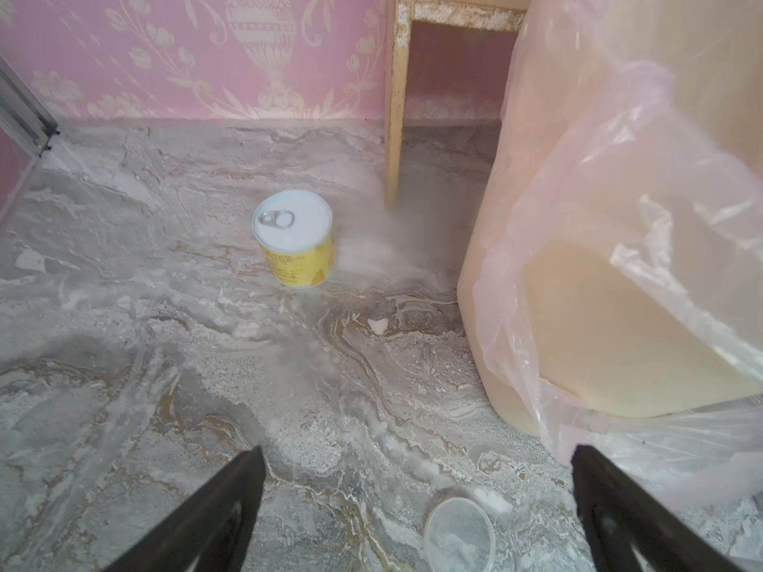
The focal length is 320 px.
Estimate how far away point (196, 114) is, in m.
0.476
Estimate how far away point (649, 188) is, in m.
0.086
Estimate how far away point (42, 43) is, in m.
0.381
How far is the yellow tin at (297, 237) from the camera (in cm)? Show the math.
True size: about 6.6 cm
Opposite edges: (259, 241), (331, 235)
Size in pixels = sqrt((331 - 259)^2 + (241 - 235)^2) = 72 px
Depth = focal length * true size / size in pixels = 320 * 6.6 / 72 = 29.3 cm
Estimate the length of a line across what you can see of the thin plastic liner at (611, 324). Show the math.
True size: about 12.7 cm
Opposite edges: (530, 413), (752, 172)
Size in pixels = sqrt((752 - 530)^2 + (413 - 172)^2) = 328 px
